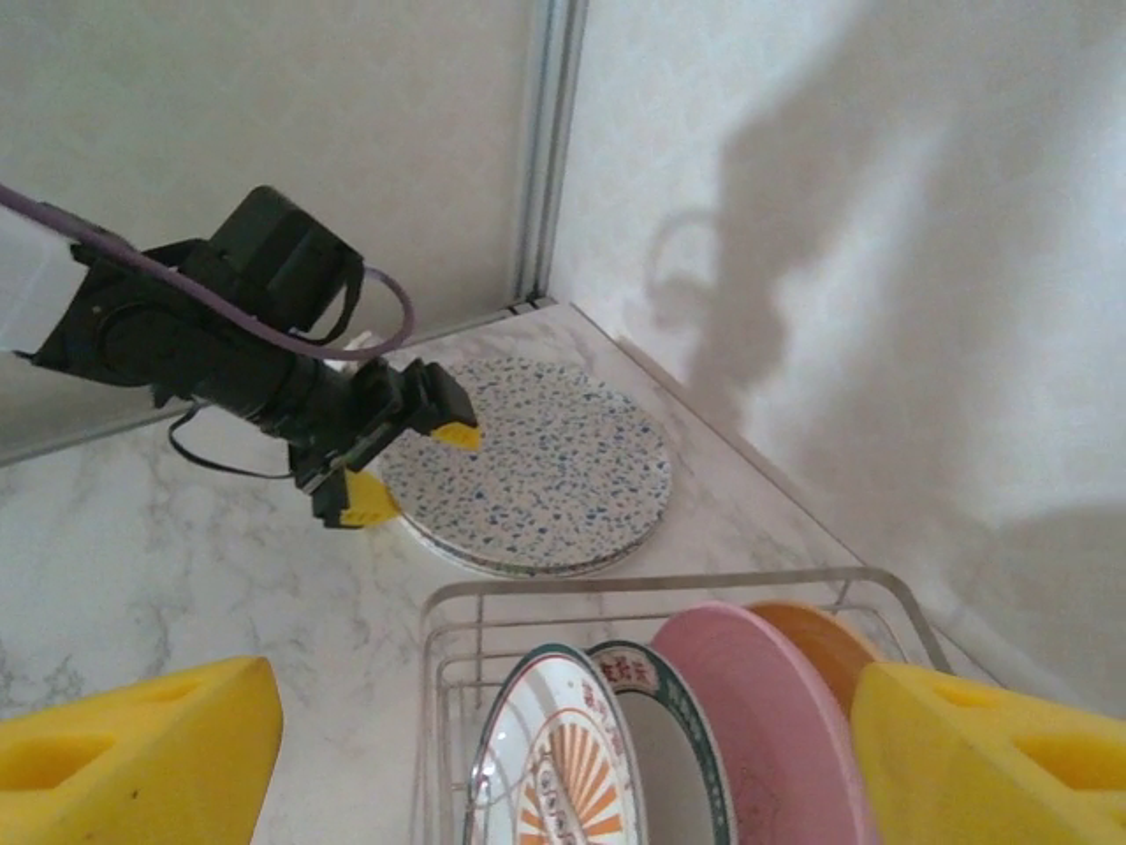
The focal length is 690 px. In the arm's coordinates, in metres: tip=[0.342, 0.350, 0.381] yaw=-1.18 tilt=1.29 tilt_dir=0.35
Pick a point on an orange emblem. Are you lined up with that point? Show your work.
Orange emblem: pixel (563, 775)
Where the gripper would land if lowered vertically: below the picture
Error right in the picture ≈ 0.036 m
Error up in the picture ≈ 0.095 m
Picture right, in the arm's axes = (cos(yaw), sin(yaw)) = (cos(-1.18), sin(-1.18)) = (0.381, -0.925)
Picture up, in the arm's axes = (-sin(yaw), cos(yaw)) = (0.925, 0.381)
Move = error right · picture right + error up · picture up = 0.036 · (0.381, -0.925) + 0.095 · (0.925, 0.381) = (0.102, 0.003) m
New position = tip + move = (0.342, 0.350) + (0.102, 0.003) = (0.444, 0.353) m
Distance to move = √(0.102² + 0.003²) = 0.102 m
Lined up (within 0.02 m)? 0.102 ≥ 0.02, so no
